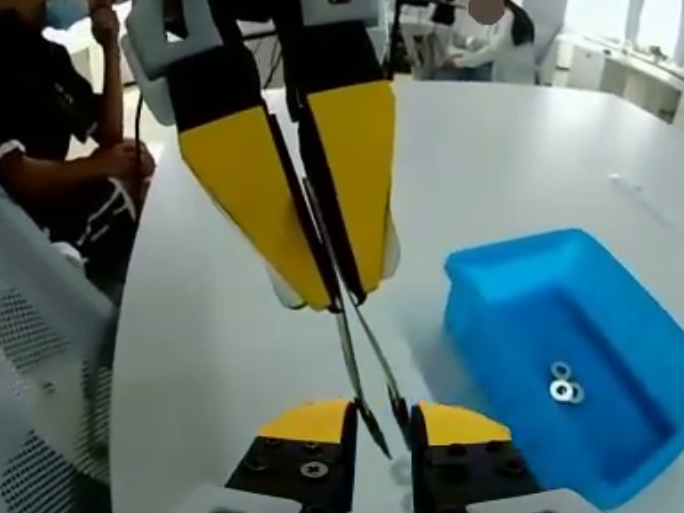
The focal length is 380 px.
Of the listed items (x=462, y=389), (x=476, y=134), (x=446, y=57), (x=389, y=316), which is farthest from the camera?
(x=446, y=57)

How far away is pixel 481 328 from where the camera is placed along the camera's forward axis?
0.189 meters

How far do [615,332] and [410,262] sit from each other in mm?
164

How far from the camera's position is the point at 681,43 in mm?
3219

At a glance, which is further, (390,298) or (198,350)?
(390,298)

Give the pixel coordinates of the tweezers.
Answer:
(342, 325)

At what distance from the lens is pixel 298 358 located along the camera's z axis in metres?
0.224

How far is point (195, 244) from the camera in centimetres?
30.8

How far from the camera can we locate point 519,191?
37.5cm

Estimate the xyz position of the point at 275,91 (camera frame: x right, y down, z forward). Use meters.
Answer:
(-0.132, -0.306, 0.655)

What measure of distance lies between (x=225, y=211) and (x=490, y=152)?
0.450 m

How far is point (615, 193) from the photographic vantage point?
378mm

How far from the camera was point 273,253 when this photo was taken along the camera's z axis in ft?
0.248

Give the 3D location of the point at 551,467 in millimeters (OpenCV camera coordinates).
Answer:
(95, 103, 139)

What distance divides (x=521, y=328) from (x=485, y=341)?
6.2 centimetres

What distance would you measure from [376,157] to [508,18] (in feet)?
7.242

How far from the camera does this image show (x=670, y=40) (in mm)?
3204

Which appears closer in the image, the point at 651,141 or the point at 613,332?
the point at 613,332
